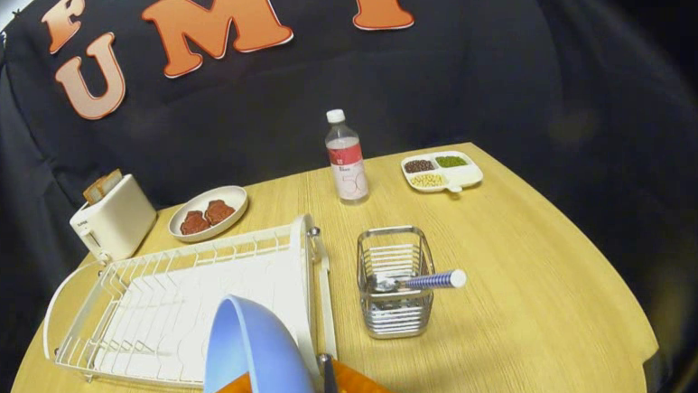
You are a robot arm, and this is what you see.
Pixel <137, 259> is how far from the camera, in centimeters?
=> Roughly 39.9 cm
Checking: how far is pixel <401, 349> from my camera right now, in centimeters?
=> Roughly 26.7 cm
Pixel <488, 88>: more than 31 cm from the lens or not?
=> Yes
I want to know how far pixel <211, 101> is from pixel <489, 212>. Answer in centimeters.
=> Roughly 68.8 cm
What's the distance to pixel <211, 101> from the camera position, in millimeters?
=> Roughly 670 mm
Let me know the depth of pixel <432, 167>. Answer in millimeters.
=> Roughly 588 mm
